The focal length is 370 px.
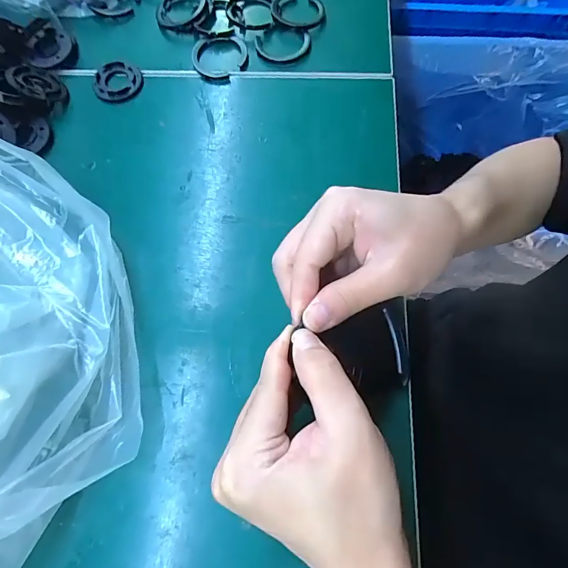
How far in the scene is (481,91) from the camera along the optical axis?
77.1 centimetres

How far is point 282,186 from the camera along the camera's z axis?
0.304 metres

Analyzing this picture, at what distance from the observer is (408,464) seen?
0.726 ft

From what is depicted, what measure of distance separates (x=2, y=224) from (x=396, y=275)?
10.41 inches

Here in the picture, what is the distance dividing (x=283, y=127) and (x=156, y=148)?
0.109 meters

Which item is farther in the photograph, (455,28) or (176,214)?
(455,28)

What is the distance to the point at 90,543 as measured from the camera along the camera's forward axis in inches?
8.94

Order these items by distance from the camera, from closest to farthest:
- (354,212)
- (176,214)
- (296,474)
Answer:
(296,474), (354,212), (176,214)

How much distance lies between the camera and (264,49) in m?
0.342

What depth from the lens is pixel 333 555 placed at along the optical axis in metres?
0.155

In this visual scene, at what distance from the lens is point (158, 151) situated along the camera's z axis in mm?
313

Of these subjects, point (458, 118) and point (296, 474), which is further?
point (458, 118)

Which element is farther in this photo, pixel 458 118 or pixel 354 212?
pixel 458 118

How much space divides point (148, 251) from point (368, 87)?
23.8 centimetres

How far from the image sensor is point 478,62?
724mm

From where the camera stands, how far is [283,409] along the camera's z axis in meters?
0.175

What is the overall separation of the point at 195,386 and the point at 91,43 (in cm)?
33.5

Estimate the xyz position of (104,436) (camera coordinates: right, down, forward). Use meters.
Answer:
(-0.112, 0.096, 0.233)

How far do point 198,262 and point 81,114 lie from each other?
0.597ft

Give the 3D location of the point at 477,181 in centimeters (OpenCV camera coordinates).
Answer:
(13.6, -7.2, 26.2)

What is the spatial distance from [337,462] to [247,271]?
0.159m

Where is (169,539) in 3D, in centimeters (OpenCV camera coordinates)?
(-7.0, 15.6, 22.7)

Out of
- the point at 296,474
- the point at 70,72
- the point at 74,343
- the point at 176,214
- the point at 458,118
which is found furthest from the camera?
the point at 458,118
